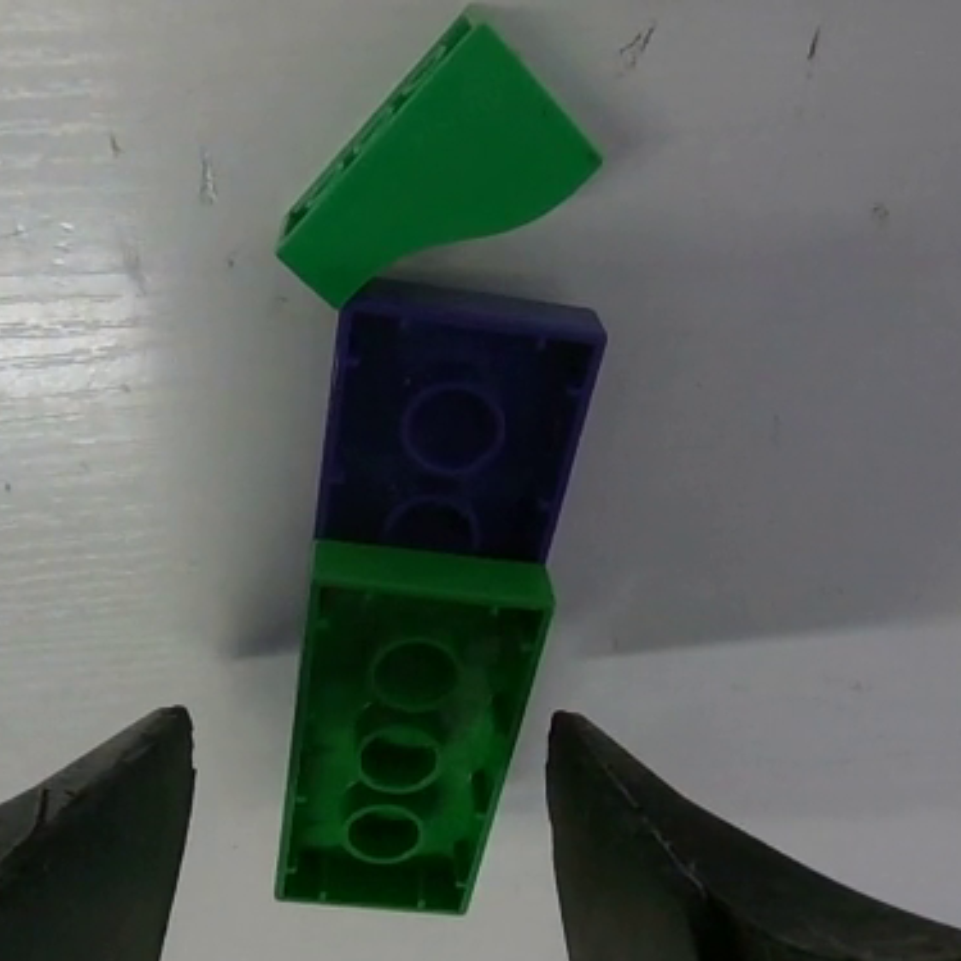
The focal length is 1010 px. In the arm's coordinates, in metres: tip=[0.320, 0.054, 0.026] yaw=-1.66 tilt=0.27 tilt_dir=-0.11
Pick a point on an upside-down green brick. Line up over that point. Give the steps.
Upside-down green brick: pixel (408, 744)
Where the gripper would land: (365, 734)
Offset right in the picture ≈ 0.006 m
Offset up in the picture ≈ -0.001 m
Picture right, in the arm's axes = (cos(yaw), sin(yaw)) = (cos(-1.66), sin(-1.66)) = (-0.089, -0.996)
Picture up, in the arm's axes = (-sin(yaw), cos(yaw)) = (0.996, -0.089)
Move = offset right × picture right + offset up × picture up = 0.006 × (-0.089, -0.996) + (-0.001) × (0.996, -0.089) = (-0.002, -0.006) m
Goal = tip + move = (0.320, 0.054) + (-0.002, -0.006) = (0.318, 0.048) m
Length of the move = √((-0.002)² + (-0.006)²) = 0.006 m
Lined up already (within 0.02 m)? 0.006 < 0.02, so yes
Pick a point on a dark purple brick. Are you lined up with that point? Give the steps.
Dark purple brick: pixel (462, 421)
Where the gripper would land: (365, 734)
Offset right in the picture ≈ 0.014 m
Offset up in the picture ≈ 0.048 m
Picture right, in the arm's axes = (cos(yaw), sin(yaw)) = (cos(-1.66), sin(-1.66)) = (-0.089, -0.996)
Picture up, in the arm's axes = (-sin(yaw), cos(yaw)) = (0.996, -0.089)
Move = offset right × picture right + offset up × picture up = 0.014 × (-0.089, -0.996) + 0.048 × (0.996, -0.089) = (0.047, -0.018) m
Goal = tip + move = (0.320, 0.054) + (0.047, -0.018) = (0.367, 0.036) m
Length of the move = √(0.047² + (-0.018)²) = 0.050 m
Lined up (within 0.02 m)? 0.050 ≥ 0.02, so no
